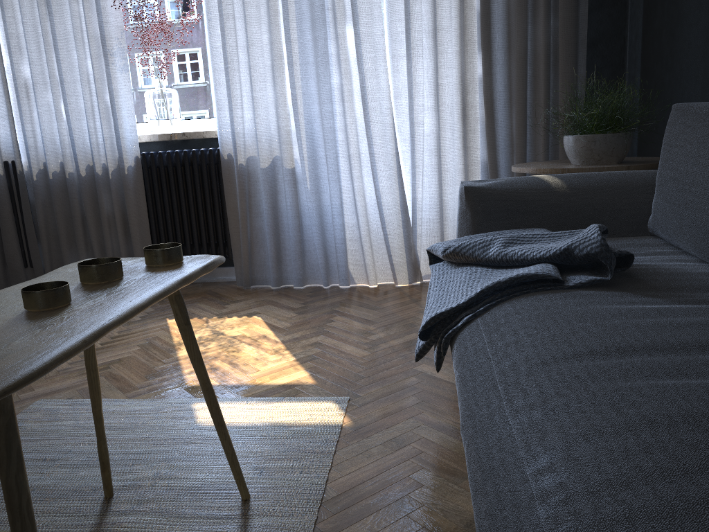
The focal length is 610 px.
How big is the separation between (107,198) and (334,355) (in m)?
1.80

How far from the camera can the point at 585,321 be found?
1.09 meters

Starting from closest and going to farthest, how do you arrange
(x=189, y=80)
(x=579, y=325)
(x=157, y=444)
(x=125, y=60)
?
1. (x=579, y=325)
2. (x=157, y=444)
3. (x=125, y=60)
4. (x=189, y=80)

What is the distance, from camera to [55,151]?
326cm

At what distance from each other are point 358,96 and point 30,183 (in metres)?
1.84

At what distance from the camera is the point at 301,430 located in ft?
5.38

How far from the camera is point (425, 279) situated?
3.22 metres

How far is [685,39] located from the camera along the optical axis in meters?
2.37

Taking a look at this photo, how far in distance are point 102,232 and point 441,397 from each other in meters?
2.32

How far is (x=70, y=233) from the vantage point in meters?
3.36

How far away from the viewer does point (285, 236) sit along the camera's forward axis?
324 cm

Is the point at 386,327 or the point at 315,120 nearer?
the point at 386,327

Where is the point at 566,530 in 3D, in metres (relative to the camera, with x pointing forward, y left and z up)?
(0.60, -0.21, -0.25)

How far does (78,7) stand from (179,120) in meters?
0.71

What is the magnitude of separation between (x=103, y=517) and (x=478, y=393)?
2.82 ft

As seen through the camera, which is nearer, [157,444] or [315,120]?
[157,444]

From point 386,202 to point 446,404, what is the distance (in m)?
1.50

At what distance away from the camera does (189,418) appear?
1.75 metres

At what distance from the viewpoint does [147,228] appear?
333cm

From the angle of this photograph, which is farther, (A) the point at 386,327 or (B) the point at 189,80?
(B) the point at 189,80

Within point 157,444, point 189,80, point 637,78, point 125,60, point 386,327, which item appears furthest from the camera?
point 189,80

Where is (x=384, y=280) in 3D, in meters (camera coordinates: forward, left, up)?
(3.22, -0.16, -0.03)

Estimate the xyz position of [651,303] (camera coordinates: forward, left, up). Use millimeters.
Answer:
(1177, -569, -52)
